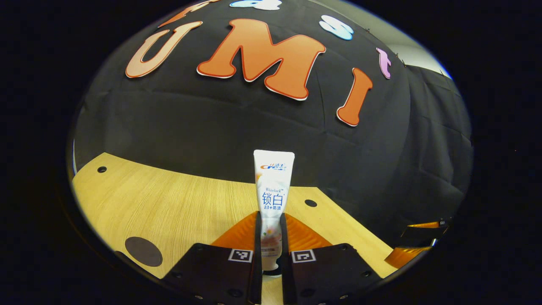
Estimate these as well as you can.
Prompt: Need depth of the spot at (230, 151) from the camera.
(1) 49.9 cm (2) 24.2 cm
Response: (1) 49.9 cm

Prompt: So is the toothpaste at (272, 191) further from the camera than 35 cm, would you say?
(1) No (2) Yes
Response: (1) No

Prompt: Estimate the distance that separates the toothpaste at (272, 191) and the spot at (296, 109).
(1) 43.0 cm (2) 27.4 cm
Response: (1) 43.0 cm

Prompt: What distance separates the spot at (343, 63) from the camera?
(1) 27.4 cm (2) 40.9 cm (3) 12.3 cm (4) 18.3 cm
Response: (2) 40.9 cm

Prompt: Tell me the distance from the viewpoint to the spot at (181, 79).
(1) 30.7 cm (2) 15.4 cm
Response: (1) 30.7 cm

